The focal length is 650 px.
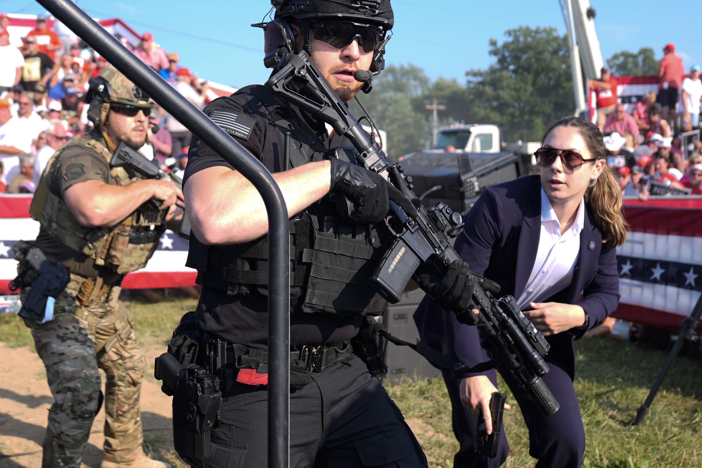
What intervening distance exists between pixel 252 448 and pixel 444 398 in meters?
3.61

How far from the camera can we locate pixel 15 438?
4591mm

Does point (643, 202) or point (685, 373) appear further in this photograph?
point (643, 202)

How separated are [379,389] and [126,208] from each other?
188 centimetres

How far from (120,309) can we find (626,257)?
214 inches

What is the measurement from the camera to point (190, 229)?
7.32ft

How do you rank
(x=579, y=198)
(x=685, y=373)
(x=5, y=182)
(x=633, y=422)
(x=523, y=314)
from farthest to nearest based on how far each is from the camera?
(x=5, y=182)
(x=685, y=373)
(x=633, y=422)
(x=579, y=198)
(x=523, y=314)

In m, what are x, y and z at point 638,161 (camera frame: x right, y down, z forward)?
(5.23, -1.31, 11.76)

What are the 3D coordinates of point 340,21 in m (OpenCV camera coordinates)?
(-0.04, -0.70, 2.15)

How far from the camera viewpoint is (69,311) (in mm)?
3539

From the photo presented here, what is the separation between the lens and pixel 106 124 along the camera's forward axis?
377 cm

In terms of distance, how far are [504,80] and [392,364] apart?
75831 mm

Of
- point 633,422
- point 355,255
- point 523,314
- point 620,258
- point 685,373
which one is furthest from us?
point 620,258

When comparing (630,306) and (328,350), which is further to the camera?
(630,306)

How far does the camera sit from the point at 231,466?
192cm

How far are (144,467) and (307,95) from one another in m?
2.89

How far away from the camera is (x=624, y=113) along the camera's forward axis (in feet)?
44.8

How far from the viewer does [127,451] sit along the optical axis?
401 cm

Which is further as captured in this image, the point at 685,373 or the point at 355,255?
the point at 685,373

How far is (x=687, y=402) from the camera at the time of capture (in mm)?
5171

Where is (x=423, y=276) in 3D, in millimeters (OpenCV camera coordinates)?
(251, 148, 2254)

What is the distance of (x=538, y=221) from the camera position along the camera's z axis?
2939 millimetres

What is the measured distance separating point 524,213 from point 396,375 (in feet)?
9.90
